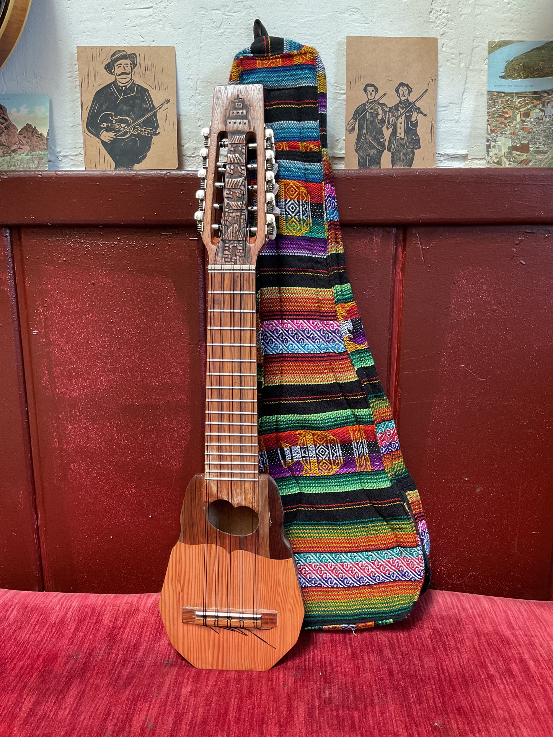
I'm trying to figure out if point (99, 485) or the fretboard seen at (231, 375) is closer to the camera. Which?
The fretboard seen at (231, 375).

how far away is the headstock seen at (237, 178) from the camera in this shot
Approximately 61.0 cm.

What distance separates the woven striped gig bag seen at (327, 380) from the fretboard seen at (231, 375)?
Approximately 12.4 cm.

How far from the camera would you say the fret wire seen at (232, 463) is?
Approximately 63.3 cm.

